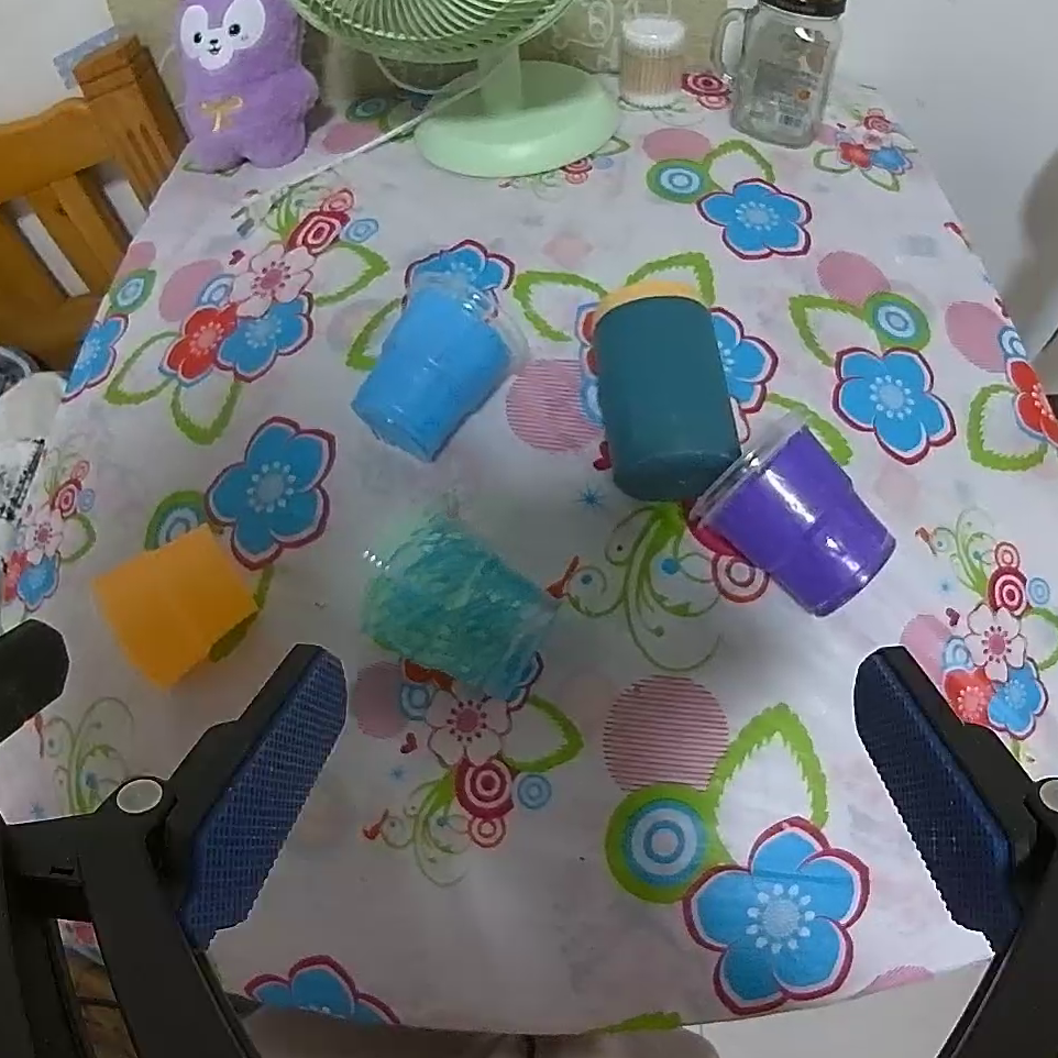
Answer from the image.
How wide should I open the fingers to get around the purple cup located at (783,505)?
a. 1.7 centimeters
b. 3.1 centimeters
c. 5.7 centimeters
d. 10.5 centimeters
c
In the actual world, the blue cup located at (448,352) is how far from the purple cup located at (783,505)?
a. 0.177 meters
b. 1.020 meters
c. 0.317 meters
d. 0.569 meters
a
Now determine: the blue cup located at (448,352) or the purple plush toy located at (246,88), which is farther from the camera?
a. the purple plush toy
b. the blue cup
a
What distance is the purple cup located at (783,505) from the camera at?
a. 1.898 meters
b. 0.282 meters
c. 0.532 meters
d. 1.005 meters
b
